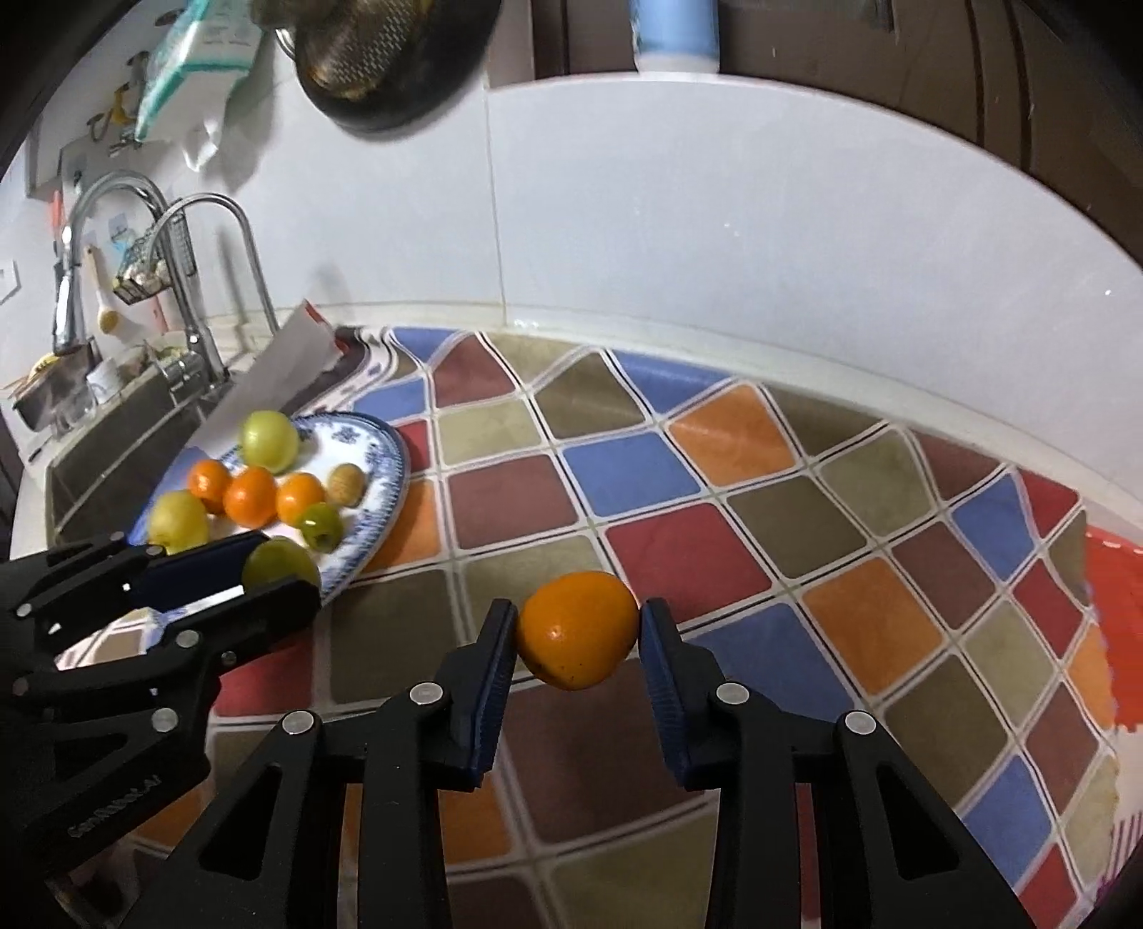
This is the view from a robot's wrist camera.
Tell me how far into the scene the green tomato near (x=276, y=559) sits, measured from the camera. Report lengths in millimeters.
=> Somewhere near 117 millimeters.
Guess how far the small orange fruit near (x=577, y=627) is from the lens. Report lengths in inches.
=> The depth is 4.1 inches.
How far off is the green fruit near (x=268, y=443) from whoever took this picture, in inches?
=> Roughly 10.2 inches.
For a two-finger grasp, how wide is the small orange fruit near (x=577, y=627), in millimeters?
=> Looks like 34 millimeters.
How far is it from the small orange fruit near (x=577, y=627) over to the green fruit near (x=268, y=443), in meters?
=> ~0.280 meters
